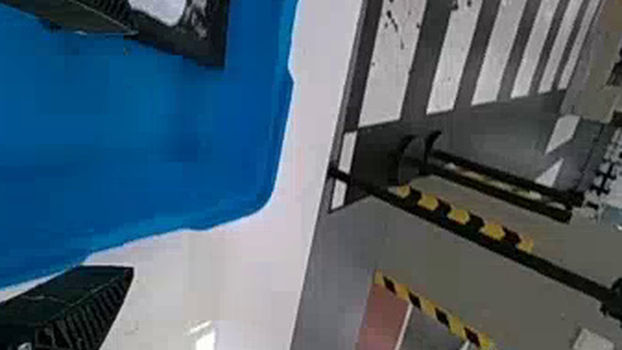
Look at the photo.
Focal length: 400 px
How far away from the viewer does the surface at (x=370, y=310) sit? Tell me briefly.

I'd say 296 cm.

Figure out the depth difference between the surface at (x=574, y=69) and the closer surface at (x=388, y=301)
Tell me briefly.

Roughly 227 cm farther from the camera.

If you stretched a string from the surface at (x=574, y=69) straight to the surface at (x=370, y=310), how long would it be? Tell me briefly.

Straight line: 459 cm.

